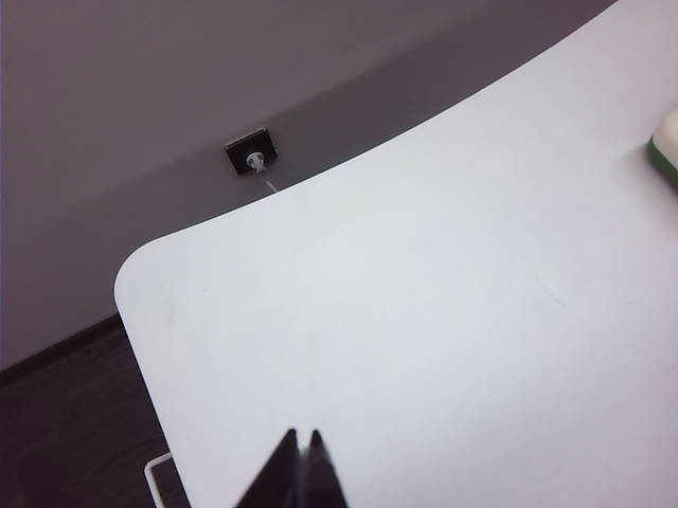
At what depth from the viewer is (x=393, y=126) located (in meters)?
1.046

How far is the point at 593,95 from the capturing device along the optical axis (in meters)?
0.507

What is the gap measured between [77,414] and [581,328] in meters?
1.084

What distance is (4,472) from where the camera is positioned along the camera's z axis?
1033 mm

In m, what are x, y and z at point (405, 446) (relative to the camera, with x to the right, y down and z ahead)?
(0.044, 0.148, 0.373)

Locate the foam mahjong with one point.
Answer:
(667,143)

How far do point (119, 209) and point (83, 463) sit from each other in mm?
576

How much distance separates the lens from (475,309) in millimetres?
417

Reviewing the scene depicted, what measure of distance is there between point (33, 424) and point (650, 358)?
1204 millimetres

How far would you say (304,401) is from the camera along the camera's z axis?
395 mm

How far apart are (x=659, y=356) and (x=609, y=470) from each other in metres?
0.101

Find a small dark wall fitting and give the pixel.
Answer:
[249, 150]

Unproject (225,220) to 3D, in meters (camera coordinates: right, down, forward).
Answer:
(-0.123, -0.035, 0.482)

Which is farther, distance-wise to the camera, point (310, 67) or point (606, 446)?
point (310, 67)

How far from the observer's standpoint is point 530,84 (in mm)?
521

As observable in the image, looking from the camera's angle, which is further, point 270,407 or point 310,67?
point 310,67

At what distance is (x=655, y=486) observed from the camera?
0.343 meters

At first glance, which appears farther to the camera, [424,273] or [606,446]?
[424,273]

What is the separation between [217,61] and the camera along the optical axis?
0.725 m
